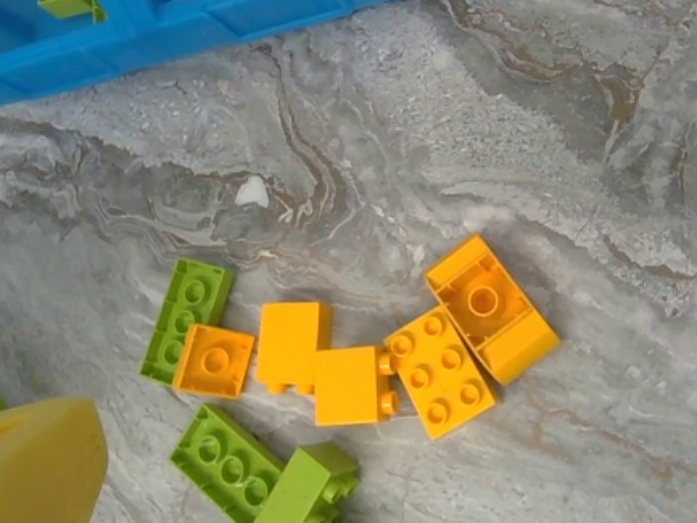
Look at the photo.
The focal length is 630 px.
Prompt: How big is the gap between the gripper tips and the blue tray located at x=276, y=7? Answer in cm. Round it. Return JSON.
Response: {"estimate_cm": 28}

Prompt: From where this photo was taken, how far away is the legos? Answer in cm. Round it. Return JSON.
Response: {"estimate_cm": 27}

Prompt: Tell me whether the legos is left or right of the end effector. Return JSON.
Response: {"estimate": "right"}

